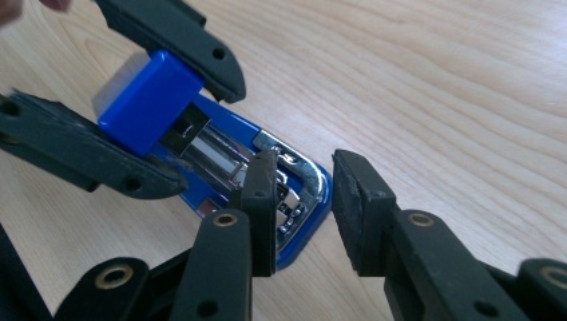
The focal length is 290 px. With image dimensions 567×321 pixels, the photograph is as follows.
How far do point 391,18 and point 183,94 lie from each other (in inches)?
6.27

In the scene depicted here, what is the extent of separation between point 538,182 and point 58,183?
0.267 meters

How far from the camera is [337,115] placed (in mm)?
162

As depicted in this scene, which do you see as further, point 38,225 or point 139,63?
point 38,225

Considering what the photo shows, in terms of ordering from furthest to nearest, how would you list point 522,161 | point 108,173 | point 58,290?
point 58,290
point 522,161
point 108,173

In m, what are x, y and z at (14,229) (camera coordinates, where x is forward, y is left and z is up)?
(0.184, 0.171, -0.044)

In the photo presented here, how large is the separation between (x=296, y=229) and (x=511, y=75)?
135 millimetres

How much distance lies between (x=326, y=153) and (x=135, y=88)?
0.107 metres

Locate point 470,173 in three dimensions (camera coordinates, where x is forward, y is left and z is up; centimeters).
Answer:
(13.5, -8.8, -0.6)

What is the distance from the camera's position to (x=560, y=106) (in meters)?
0.137

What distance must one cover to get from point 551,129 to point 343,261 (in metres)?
0.115

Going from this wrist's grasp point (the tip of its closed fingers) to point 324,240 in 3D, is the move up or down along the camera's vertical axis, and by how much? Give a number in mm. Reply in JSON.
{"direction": "down", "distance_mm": 32}

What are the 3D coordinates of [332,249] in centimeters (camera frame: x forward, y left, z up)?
(13.7, -2.3, -4.2)

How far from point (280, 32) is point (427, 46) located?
0.300 ft

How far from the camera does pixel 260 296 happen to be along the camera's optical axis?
13.6 cm

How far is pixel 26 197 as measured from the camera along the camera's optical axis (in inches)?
7.55

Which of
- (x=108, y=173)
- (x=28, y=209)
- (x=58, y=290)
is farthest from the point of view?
(x=28, y=209)

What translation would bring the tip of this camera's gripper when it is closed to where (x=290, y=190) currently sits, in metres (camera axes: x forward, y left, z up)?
(0.022, 0.005, -0.007)

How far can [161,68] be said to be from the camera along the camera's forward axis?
6.6cm

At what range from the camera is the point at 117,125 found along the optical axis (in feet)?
0.213

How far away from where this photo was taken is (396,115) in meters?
0.154

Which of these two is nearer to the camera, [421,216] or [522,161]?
[421,216]

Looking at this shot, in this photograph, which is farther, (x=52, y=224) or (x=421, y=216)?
(x=52, y=224)

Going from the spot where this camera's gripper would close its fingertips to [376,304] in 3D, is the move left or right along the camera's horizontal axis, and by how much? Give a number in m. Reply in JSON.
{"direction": "right", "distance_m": 0.031}

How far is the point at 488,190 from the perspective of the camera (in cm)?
13.1

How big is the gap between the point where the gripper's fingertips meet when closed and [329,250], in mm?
46

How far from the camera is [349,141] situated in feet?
0.508
